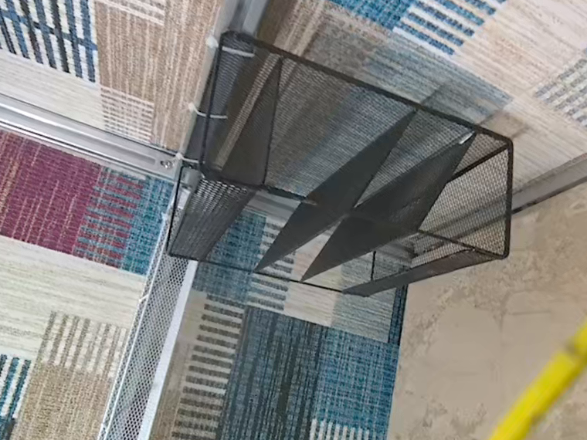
Question: I want to know how far the surface at column 361, row 93 is from the camera.
[1] 57.6 centimetres [2] 104.1 centimetres
Answer: 1

Question: How far does the camera sit from the surface at column 459, row 143?
[1] 89.5 centimetres [2] 53.6 centimetres
Answer: 2

Question: How far is the surface at column 483, row 424 from me, looking through this camera?
[1] 105.4 centimetres [2] 55.9 centimetres
Answer: 2

Question: I need to know which of the surface at column 317, row 347 and the surface at column 565, row 418 is farther from the camera.
[1] the surface at column 317, row 347 [2] the surface at column 565, row 418
Answer: 1

Question: How far does the camera sit from the surface at column 86, row 139?
[1] 80.9 centimetres [2] 57.0 centimetres
Answer: 1

